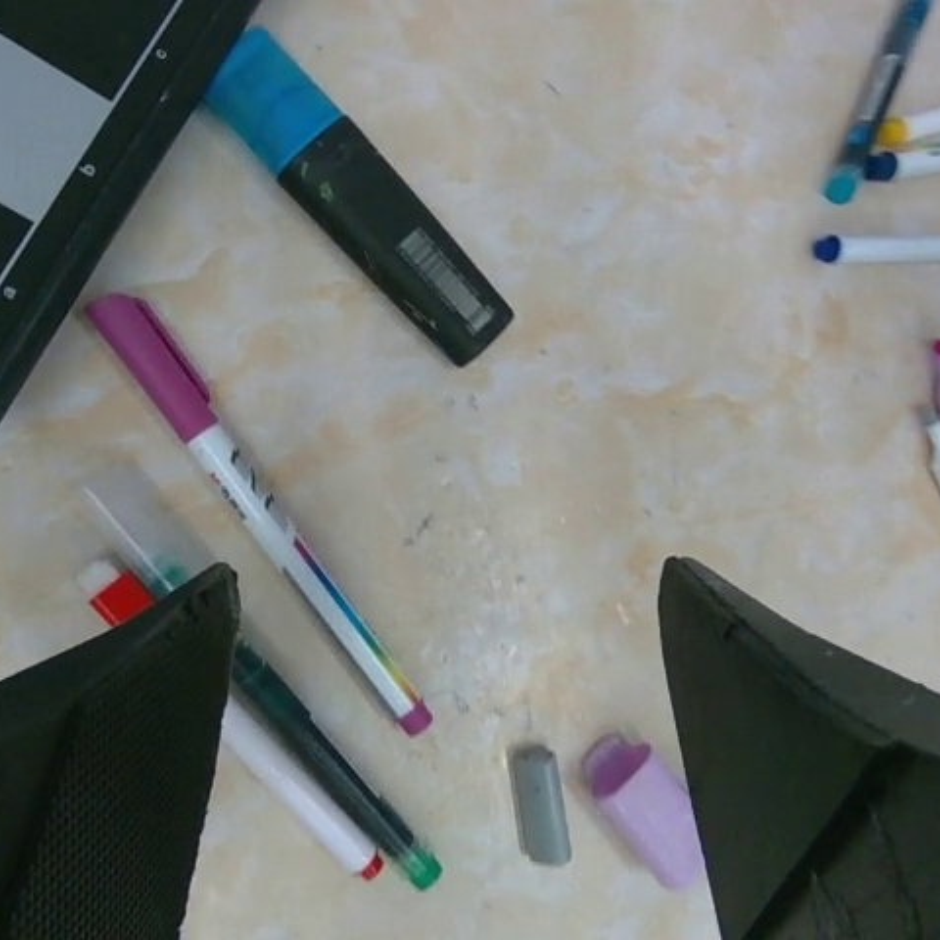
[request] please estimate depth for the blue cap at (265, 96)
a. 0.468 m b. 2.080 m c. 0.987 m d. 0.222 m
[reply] d. 0.222 m
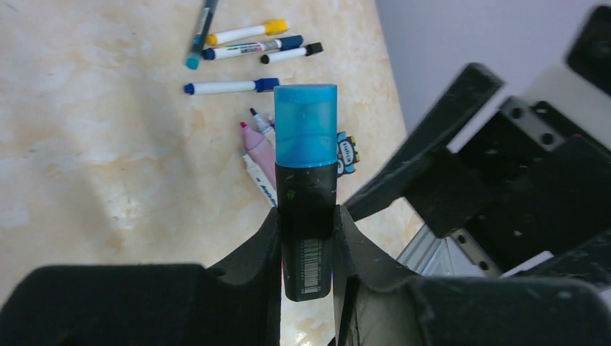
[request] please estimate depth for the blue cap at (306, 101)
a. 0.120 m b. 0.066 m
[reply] a. 0.120 m
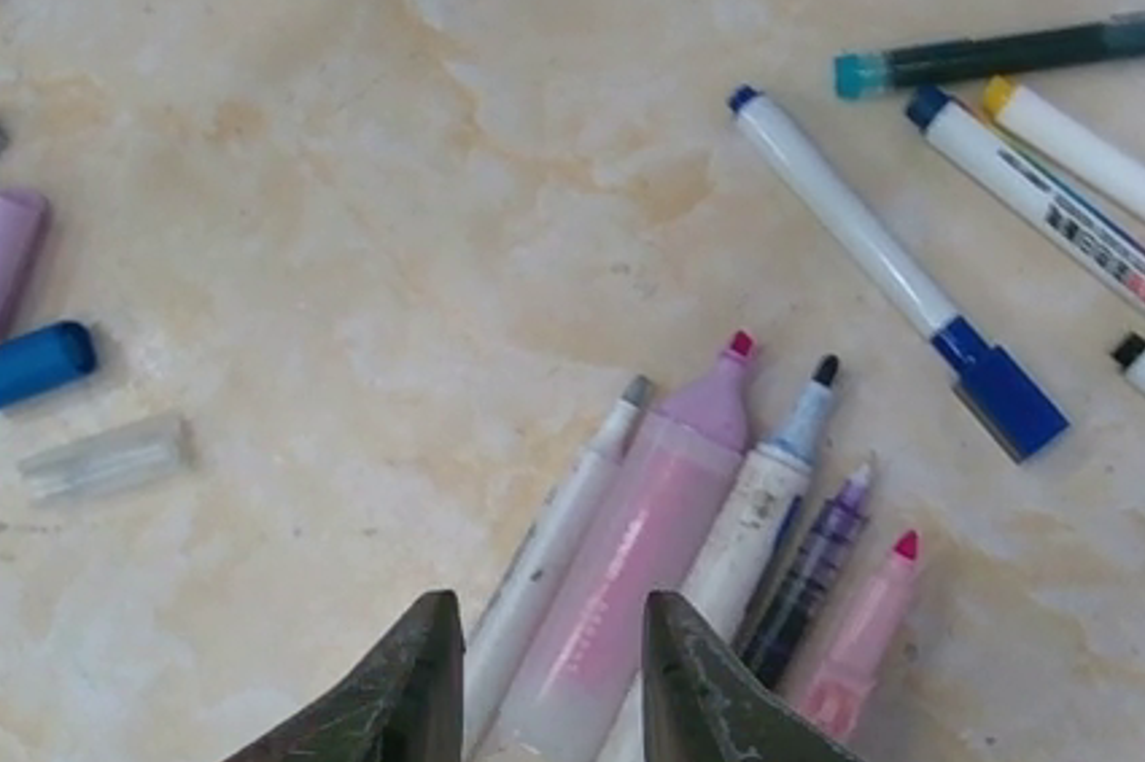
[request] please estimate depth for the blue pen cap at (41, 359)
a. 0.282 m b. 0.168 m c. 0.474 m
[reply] a. 0.282 m
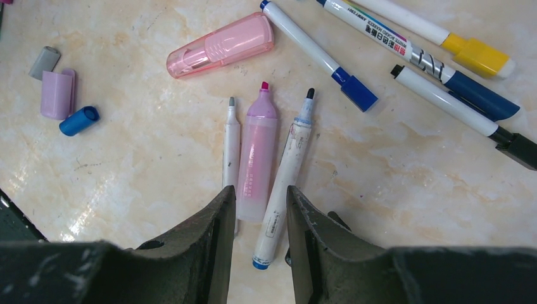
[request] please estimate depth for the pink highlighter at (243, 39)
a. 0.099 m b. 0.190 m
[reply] b. 0.190 m
